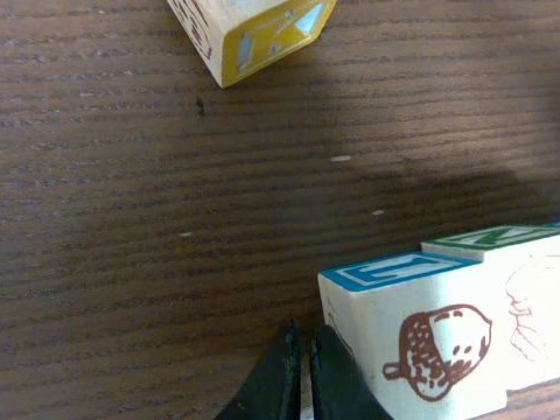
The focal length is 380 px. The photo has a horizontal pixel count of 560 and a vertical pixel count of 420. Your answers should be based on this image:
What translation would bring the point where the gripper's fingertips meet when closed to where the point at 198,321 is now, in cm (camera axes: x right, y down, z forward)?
(-2.6, -0.6, 0.0)

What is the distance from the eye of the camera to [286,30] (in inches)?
3.28

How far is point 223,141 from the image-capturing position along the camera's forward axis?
0.098 metres

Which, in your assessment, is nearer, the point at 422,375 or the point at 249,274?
the point at 422,375

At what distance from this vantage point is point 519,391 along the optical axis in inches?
4.29

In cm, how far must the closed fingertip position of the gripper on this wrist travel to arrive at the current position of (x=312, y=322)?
0.7

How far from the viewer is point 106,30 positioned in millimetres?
94

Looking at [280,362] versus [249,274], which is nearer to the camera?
[280,362]

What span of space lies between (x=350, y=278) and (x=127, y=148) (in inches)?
2.42

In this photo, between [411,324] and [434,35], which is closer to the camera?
[411,324]

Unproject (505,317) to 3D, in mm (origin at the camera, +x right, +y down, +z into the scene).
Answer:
(46, 22, 74)

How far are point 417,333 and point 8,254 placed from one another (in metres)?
0.091

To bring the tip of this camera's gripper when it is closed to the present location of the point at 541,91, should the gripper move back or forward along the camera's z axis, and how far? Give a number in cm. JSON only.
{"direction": "forward", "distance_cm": 1.9}

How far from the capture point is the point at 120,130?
0.308ft

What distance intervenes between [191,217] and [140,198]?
0.013 meters

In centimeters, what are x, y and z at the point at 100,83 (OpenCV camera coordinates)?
(-4.3, -3.0, 9.3)

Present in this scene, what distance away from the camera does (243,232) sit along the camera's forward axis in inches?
3.84

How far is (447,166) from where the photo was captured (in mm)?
107

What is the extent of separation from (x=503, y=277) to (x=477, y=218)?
3.8cm

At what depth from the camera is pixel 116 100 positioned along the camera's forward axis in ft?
0.308

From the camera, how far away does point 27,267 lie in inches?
3.54

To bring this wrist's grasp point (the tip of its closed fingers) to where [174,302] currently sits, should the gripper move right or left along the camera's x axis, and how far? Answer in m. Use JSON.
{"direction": "left", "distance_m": 0.031}

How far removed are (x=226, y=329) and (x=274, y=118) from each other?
56 millimetres

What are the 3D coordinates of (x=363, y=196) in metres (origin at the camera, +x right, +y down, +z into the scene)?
(0.023, -0.004, 0.103)
